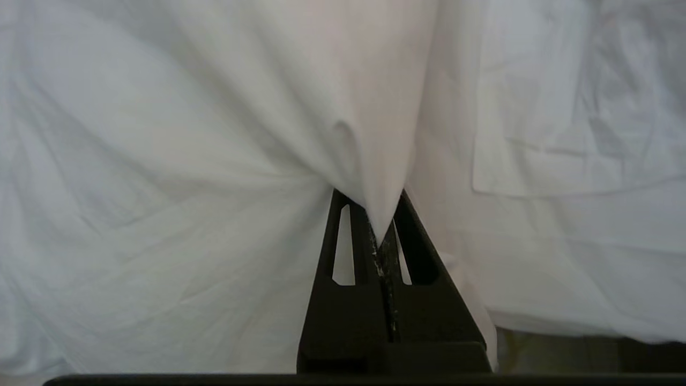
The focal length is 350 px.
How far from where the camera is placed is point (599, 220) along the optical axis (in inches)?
8.32

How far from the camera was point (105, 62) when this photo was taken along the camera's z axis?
0.210 m

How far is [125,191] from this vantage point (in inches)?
8.40

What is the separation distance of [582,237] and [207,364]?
246mm

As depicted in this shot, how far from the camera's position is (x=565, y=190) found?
0.211 m

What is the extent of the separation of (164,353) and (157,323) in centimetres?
2.0

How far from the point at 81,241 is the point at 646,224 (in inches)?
13.84

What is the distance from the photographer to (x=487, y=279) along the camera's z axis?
0.726 feet

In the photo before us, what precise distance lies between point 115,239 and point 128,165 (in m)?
0.049

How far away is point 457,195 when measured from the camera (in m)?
0.221

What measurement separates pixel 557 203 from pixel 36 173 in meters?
0.329

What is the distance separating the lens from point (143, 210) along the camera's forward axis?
0.214m

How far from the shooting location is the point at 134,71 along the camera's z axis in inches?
8.19

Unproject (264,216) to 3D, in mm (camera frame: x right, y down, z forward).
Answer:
(-45, 12, 193)

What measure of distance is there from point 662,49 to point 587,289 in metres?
0.145

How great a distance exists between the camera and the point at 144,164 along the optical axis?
0.673 feet

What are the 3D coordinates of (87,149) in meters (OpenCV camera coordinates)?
(-0.162, -0.029, 0.215)

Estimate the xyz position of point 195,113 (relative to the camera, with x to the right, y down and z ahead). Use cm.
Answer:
(-8.8, -4.9, 20.5)
